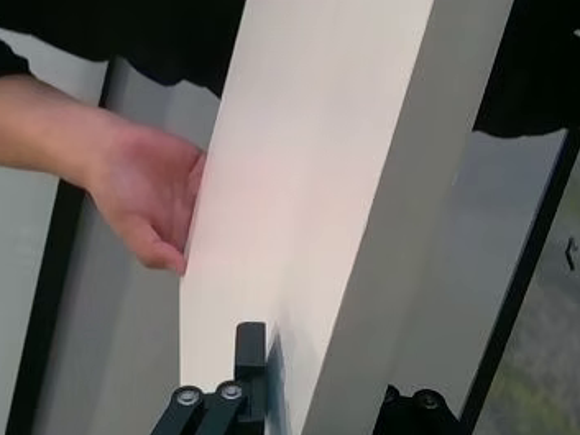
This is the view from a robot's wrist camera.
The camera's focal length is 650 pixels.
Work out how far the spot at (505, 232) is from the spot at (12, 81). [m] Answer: 1.16m
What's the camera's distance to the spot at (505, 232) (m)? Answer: Around 1.48m.
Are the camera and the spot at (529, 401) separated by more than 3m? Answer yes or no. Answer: no
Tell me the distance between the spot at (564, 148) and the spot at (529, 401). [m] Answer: Close to 0.54m.
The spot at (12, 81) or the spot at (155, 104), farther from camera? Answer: The more distant is the spot at (155, 104).
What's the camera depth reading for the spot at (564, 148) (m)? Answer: Somewhere near 1.42m.
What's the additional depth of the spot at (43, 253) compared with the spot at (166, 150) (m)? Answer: By about 0.77m.
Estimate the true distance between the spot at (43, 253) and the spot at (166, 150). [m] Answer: Close to 0.88m.
